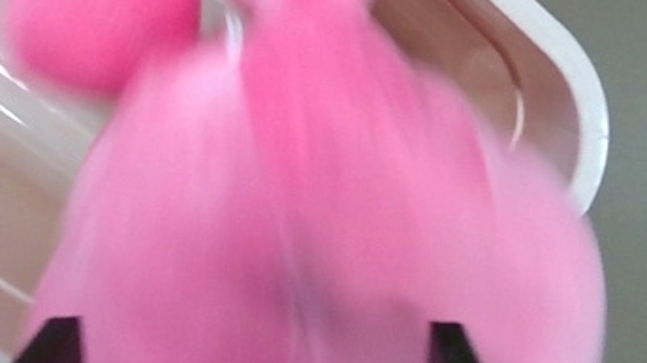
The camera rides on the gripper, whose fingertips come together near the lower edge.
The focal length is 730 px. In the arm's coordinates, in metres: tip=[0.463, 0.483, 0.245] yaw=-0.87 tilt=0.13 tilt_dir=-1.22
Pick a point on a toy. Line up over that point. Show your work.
Toy: pixel (328, 196)
Where the gripper would land: (256, 298)
Gap right in the picture ≈ 0.019 m
Gap up in the picture ≈ 0.026 m
Picture right, in the arm's axes = (cos(yaw), sin(yaw)) = (cos(-0.87), sin(-0.87)) = (0.645, -0.764)
Picture up, in the arm's axes = (-sin(yaw), cos(yaw)) = (0.764, 0.645)
Move = gap right * picture right + gap up * picture up = 0.019 * (0.645, -0.764) + 0.026 * (0.764, 0.645) = (0.032, 0.002) m
Target = tip + move = (0.463, 0.483) + (0.032, 0.002) = (0.495, 0.485) m
Distance to move = sqrt(0.032^2 + 0.002^2) = 0.032 m
Lined up before moving (within 0.02 m)? 0.032 >= 0.02, so no
